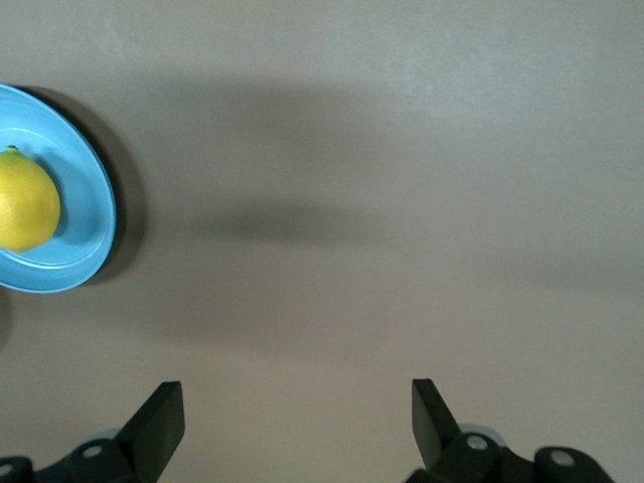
how should the end effector move to reach the blue plate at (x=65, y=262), relative to itself
Give it in metres. No need to be exact. Reply in plain English.
The move that takes the tool tip to the blue plate, in its own frame, is 0.25 m left, 0.01 m up and 0.23 m forward.
Could you tell me how far to the left or right the lemon is from the fingers in metres? No need to be exact. Reply in plain English.
For the fingers to line up with the lemon, the hand should shift 0.24 m left.
In the end effector frame, what up/down move lines me up with the lemon in metres? No need to be exact. Reply in plain English.
The up/down move of the end effector in its own frame that lines it up with the lemon is 0.08 m up.
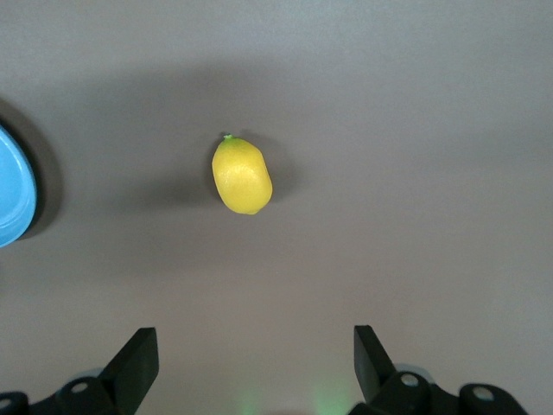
how should the end effector move to reach the lemon, relative to itself
Give it in metres. No need to be exact. Reply in plain English.
The move that takes the tool tip to the lemon, in its own frame, is 0.03 m left, 0.07 m up and 0.19 m forward.
Could you tell me how far to the left or right the blue plate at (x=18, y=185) is from the fingers in metres? No need to be exact. Reply in plain English.
For the fingers to line up with the blue plate, the hand should shift 0.29 m left.
In the end effector frame, what up/down move lines me up with the blue plate in metres? No need to be exact. Reply in plain English.
The up/down move of the end effector in its own frame that lines it up with the blue plate is 0.06 m up.
